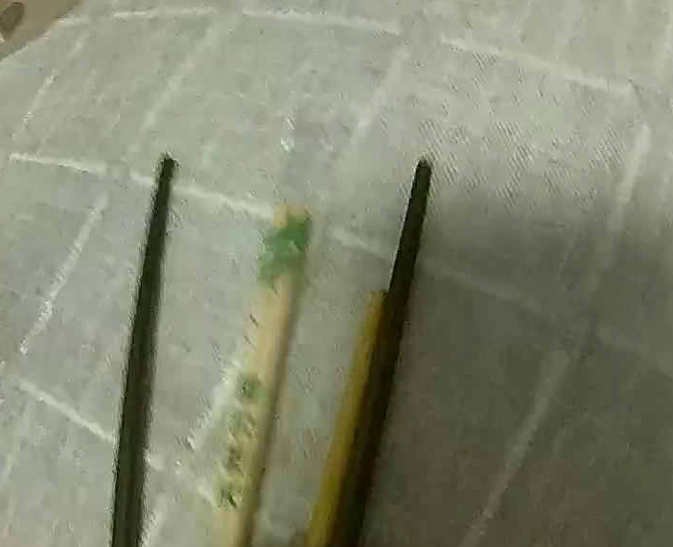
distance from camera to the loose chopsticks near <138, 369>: 0.147 metres
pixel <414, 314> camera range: 0.135 metres
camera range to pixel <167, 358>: 0.148 metres
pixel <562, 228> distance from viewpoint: 0.135 metres
